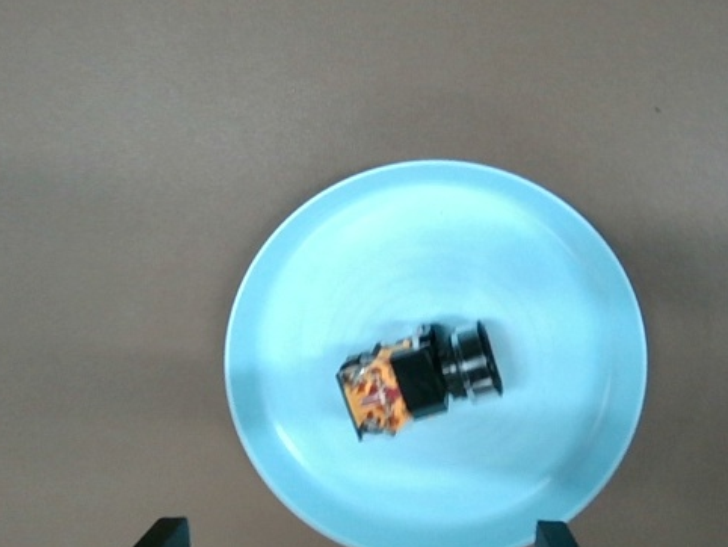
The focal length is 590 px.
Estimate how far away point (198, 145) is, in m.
0.26
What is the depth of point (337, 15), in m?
0.24
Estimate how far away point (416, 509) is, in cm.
28.8
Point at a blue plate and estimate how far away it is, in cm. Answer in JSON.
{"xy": [452, 242], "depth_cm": 25.6}
